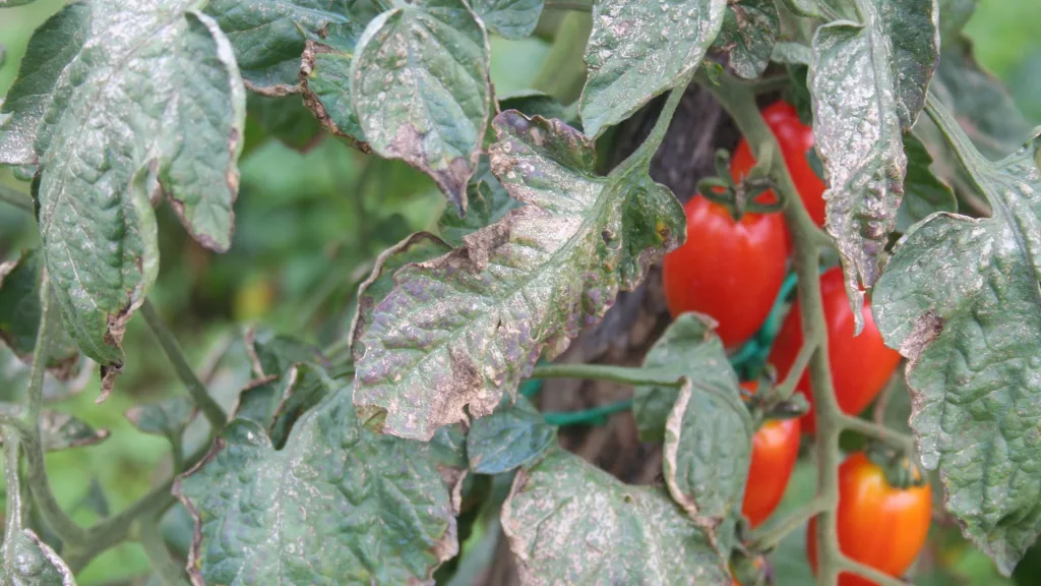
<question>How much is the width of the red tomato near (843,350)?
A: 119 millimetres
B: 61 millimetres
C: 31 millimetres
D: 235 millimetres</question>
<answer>C</answer>
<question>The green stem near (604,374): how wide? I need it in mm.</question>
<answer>4 millimetres</answer>
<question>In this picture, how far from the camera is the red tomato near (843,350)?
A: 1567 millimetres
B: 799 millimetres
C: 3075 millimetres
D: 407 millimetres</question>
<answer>D</answer>
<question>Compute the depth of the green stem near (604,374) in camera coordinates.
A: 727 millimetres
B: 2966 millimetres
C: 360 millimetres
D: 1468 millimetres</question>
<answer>C</answer>
